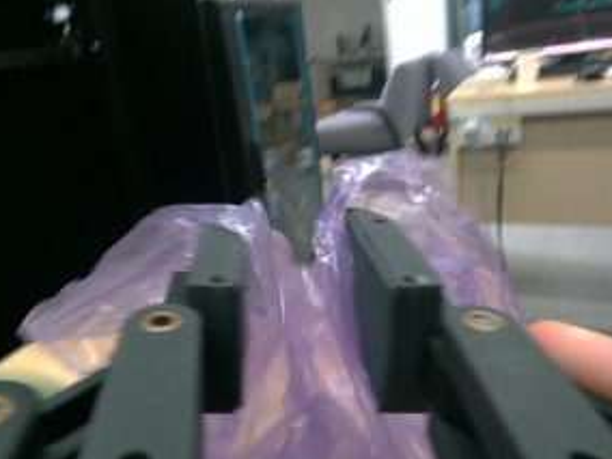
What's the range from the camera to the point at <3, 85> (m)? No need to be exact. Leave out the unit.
1.2
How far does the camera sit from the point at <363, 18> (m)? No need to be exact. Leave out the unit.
5.0
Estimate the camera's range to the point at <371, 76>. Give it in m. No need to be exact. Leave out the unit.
5.2
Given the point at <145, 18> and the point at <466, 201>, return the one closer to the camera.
point at <145, 18>
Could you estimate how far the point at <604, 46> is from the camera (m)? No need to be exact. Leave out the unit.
1.6
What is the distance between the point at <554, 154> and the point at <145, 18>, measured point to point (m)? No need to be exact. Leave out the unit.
1.2
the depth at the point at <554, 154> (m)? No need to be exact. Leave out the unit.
1.4
